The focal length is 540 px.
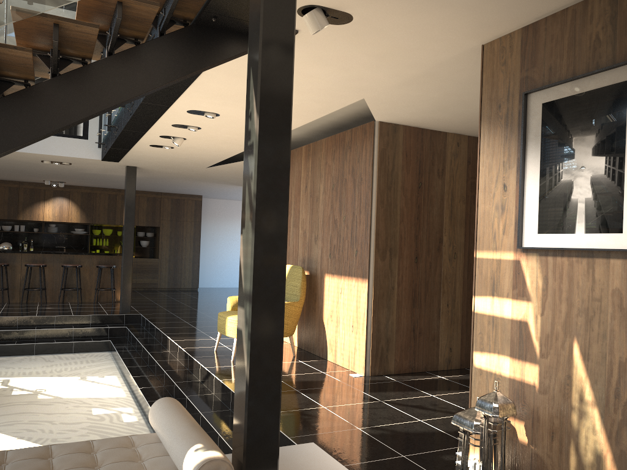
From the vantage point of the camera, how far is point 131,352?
8.19 meters

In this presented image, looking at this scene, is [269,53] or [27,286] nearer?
[269,53]

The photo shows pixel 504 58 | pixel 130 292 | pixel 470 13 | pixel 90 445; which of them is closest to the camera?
pixel 90 445

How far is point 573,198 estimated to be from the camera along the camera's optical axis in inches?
112

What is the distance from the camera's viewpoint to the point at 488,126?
3.45 meters

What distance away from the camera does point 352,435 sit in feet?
12.7

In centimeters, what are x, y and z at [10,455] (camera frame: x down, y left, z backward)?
(100, 142, -254)

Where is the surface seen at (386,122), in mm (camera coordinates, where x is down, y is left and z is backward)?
(-1273, -778, -5771)

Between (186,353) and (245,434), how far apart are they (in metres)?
4.30

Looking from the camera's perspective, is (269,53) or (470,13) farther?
(470,13)

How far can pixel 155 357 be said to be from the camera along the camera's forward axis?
7108 millimetres

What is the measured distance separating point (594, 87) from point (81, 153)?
8362 millimetres

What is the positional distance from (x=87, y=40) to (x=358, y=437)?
302 centimetres

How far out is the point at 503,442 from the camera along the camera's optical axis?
9.49ft

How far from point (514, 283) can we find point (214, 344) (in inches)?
189

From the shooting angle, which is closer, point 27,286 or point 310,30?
point 310,30

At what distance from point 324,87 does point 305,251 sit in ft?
9.44

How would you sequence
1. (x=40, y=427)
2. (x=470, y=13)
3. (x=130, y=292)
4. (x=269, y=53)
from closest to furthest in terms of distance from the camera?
1. (x=269, y=53)
2. (x=470, y=13)
3. (x=40, y=427)
4. (x=130, y=292)

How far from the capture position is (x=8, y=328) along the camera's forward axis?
8.83m

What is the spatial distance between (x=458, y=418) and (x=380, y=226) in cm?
283

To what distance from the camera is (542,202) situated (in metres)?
3.02

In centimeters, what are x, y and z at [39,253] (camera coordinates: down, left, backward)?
(23, 551, -1092)

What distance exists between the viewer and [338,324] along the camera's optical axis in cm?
622
